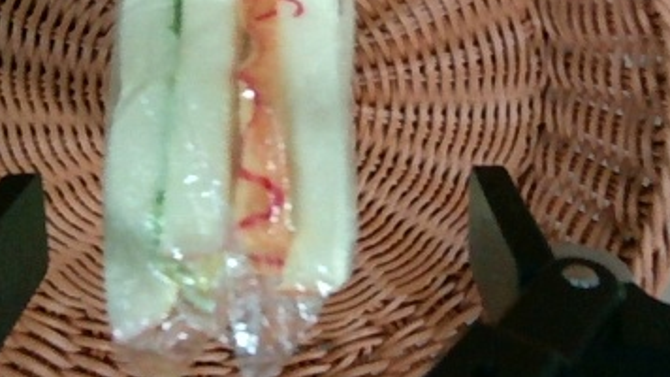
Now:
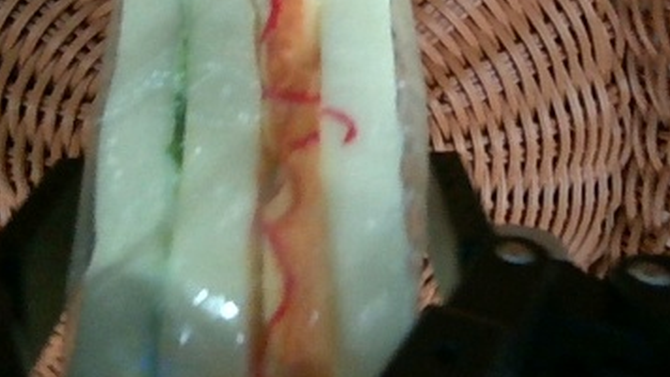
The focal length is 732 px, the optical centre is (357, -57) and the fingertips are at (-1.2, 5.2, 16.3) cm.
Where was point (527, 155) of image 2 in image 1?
[456, 76]
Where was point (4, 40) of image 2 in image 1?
out of view
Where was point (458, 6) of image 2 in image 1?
out of view
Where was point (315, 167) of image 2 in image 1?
[274, 31]
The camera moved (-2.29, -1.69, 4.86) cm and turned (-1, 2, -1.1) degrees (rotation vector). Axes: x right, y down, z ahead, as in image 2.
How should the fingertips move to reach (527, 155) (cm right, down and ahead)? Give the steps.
Same point in image 1: (456, 76)
Lens distortion: small
Corrected for the turn = (456, 76) rotated by (1, -2, 1.1) degrees = (427, 64)
Shift in x = 427 − 527 = -100 px
Pixels from centre = 427 − 357 = 70 px
Depth = (focal length × move right − pixels from centre × move ahead) / shift = (732 × (-2.29) − 70 × 4.86) / (-100) = (-1676.28 − 340.2) / (-100) = -2016.48 / (-100) = 20.2 cm
Right of the camera = (x − centre x) × depth / focal length = (527 − 357) × 20.2 / 732 = 4.7 cm
Down from the camera = (y − centre y) × depth / focal length = (155 − (-57)) × 20.2 / 732 = 5.9 cm
From the fingertips = (right, down, depth) − fingertips = (4.7, 5.9, 20.2) − (-1.2, 5.2, 16.3) = (5.9, 0.7, 3.9) cm
Is that point where the fingertips would close? no
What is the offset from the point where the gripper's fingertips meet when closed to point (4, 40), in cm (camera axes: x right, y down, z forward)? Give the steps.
Same point in image 1: out of view, so can't triangulate
Depth ≈ 19.1 cm
Right of the camera = (x − centre x) × depth / focal length = (4 − 357) × 19.1 / 732 = -9.2 cm
Down from the camera = (y − centre y) × depth / focal length = (40 − (-57)) × 19.1 / 732 = 2.5 cm
From the fingertips = (right, down, depth) − fingertips = (-9.2, 2.5, 19.1) − (-1.2, 5.2, 16.3) = (-8.0, -2.7, 2.8) cm
Is that point where the fingertips would close? no
